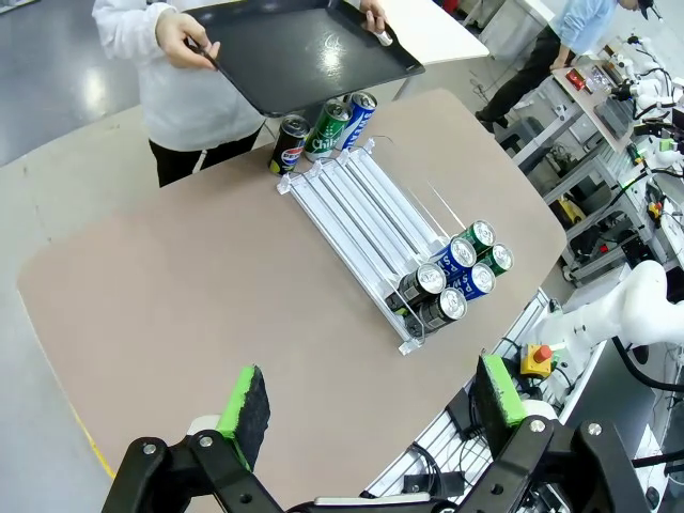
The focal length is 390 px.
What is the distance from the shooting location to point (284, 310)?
608mm

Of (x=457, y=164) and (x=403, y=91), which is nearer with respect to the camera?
(x=457, y=164)

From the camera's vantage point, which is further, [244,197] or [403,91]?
[403,91]

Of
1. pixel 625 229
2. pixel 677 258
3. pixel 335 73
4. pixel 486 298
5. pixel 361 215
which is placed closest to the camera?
pixel 335 73

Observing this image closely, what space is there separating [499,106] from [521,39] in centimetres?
128.1

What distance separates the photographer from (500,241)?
0.88m

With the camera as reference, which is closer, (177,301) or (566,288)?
(177,301)

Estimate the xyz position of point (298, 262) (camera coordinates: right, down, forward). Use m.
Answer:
(-0.071, 0.004, 0.652)

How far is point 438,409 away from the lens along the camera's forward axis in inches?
25.06

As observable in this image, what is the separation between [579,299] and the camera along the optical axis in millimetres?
2081

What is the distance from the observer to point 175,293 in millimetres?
552

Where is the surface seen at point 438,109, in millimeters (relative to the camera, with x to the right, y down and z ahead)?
(273, -421, 1007)

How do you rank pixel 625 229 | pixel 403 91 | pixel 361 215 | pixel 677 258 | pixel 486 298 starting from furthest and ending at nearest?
pixel 625 229 > pixel 677 258 > pixel 403 91 > pixel 486 298 > pixel 361 215

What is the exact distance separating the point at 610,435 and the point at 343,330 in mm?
562

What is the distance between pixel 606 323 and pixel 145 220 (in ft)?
3.34

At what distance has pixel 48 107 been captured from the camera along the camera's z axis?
1.45 m

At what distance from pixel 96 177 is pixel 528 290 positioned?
168.3cm

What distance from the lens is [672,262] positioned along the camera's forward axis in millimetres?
1678

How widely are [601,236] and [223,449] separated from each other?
293.4 centimetres

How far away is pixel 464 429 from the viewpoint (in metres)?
0.79

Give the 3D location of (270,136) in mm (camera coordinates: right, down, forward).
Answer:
(-354, -624, 1869)

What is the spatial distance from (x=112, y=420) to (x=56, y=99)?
73.60 inches

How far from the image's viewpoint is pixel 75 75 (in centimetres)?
158.1
